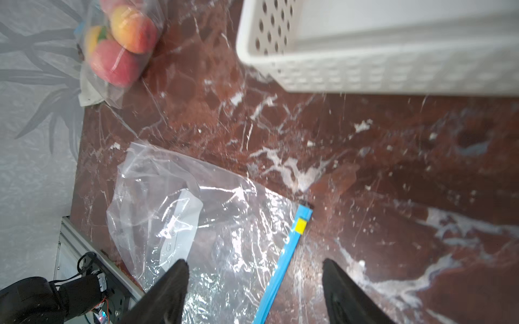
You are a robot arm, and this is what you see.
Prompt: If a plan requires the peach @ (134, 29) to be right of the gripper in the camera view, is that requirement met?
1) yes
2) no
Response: 2

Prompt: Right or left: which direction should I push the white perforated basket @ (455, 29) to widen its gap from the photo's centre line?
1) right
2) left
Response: 1

